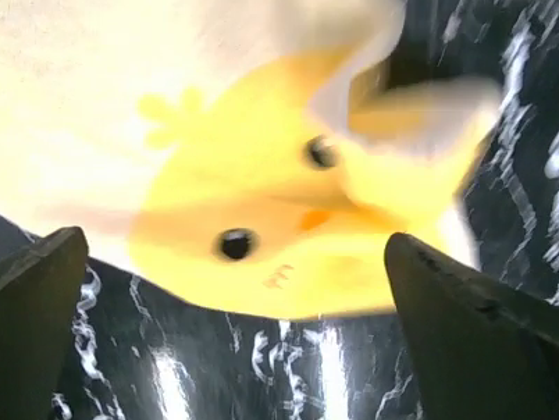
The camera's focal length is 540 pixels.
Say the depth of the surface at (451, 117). From the lens, the surface at (451, 117) is about 26.2 cm away.
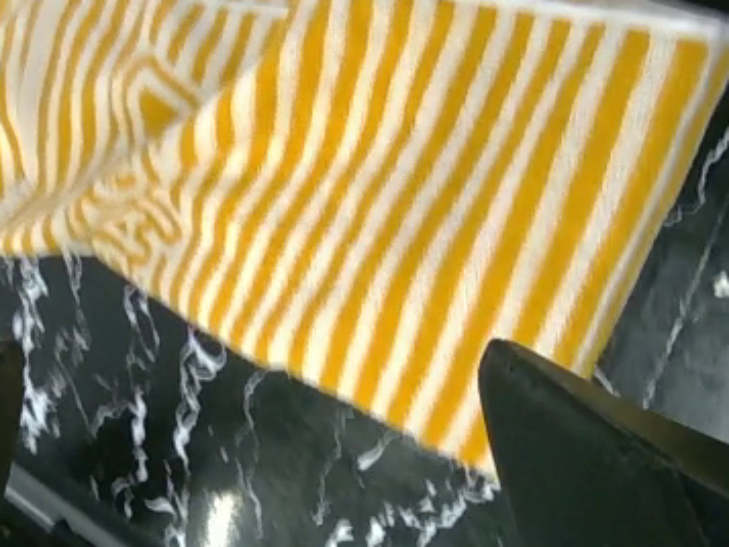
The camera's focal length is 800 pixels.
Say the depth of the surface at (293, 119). From the lens, the surface at (293, 119) is about 33.0 cm away.
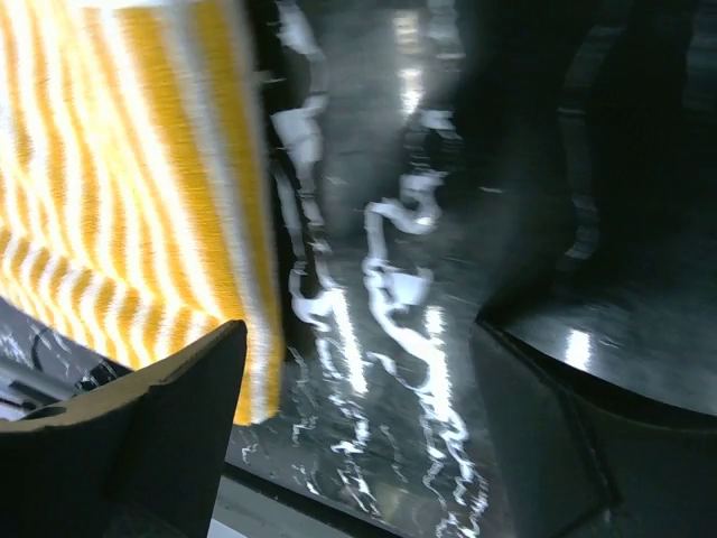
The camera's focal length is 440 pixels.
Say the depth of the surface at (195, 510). From the lens, the surface at (195, 510) is about 10.5 cm away.
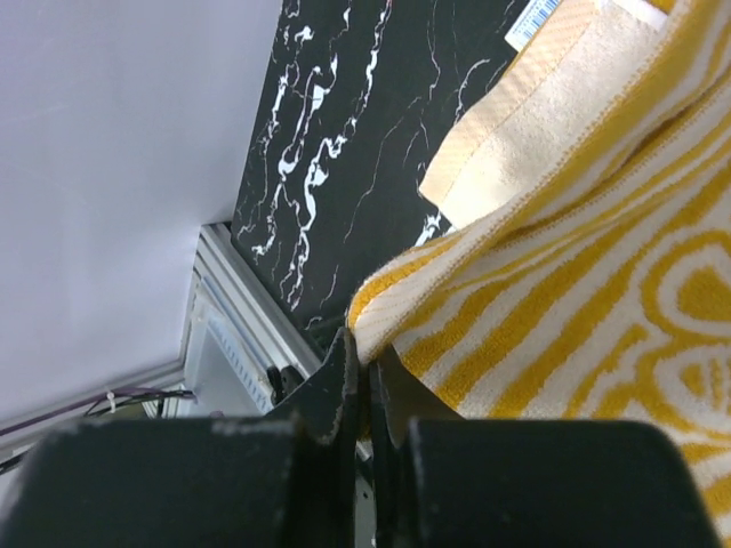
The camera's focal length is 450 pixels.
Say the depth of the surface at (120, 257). From the lens, the surface at (120, 257) is about 50.6 cm away.
